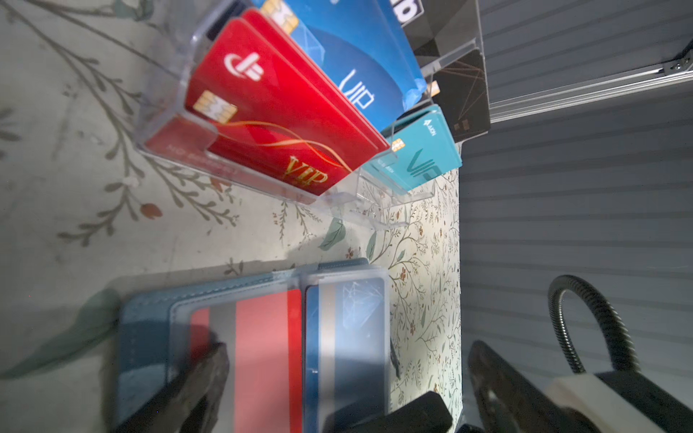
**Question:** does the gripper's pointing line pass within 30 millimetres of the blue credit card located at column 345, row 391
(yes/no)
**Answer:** no

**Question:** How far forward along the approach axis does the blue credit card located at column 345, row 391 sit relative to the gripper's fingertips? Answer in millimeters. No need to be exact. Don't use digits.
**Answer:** twenty-two millimetres

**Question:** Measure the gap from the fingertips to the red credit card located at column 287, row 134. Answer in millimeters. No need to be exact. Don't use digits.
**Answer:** eighty-six millimetres

